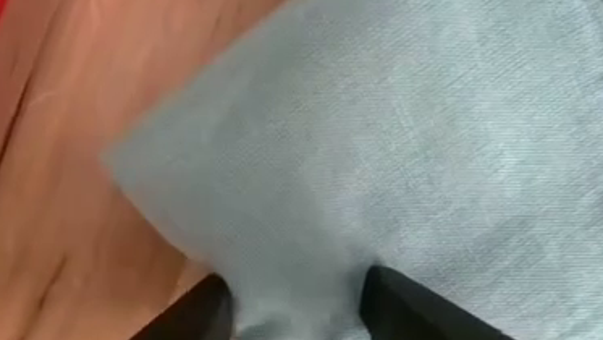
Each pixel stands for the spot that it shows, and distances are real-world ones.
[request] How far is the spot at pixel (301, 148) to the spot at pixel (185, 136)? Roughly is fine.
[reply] 0.02 m
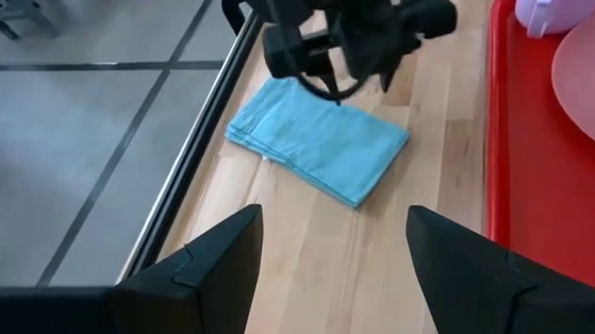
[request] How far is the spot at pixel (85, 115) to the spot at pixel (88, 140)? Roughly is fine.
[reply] 0.25 m
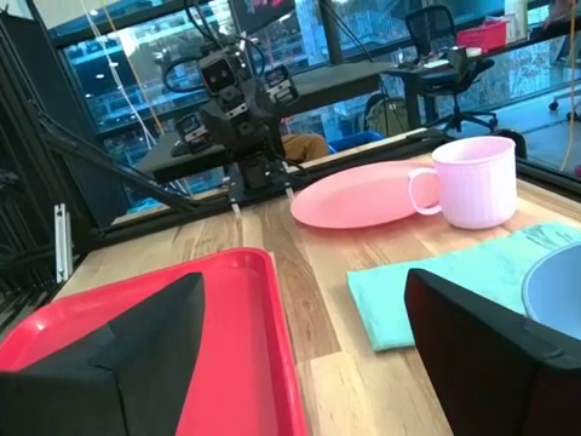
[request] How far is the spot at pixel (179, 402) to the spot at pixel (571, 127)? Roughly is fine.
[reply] 3.79 m
